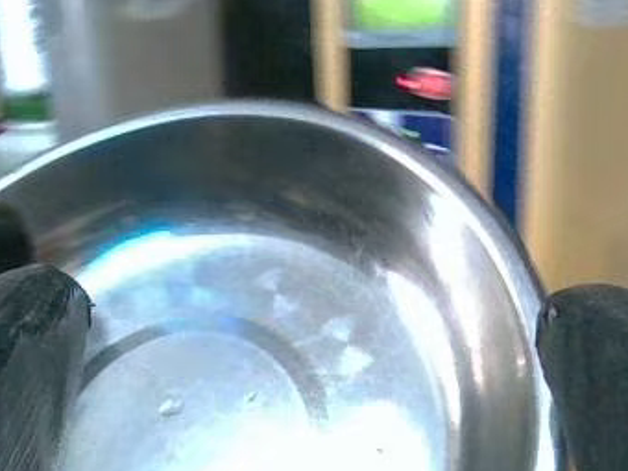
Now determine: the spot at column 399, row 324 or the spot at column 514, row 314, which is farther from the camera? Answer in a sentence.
Comparing the spot at column 399, row 324 with the spot at column 514, row 314, the object at greater depth is the spot at column 399, row 324.

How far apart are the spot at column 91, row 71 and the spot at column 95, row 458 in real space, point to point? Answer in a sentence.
Taking depth into account, the spot at column 91, row 71 and the spot at column 95, row 458 are 320 mm apart.

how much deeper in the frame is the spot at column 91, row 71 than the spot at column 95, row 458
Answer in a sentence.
The range offset of the spot at column 91, row 71 beyond the spot at column 95, row 458 is 270 mm.

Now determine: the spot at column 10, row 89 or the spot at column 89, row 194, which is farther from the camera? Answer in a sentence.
Comparing how far the spot at column 10, row 89 and the spot at column 89, row 194 are from the camera, the farther is the spot at column 10, row 89.

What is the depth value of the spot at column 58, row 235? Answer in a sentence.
From the viewpoint of this photo, the spot at column 58, row 235 is 205 mm away.

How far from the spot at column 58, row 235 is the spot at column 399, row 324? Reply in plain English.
Straight-line distance, the spot at column 399, row 324 to the spot at column 58, row 235: 101 mm.

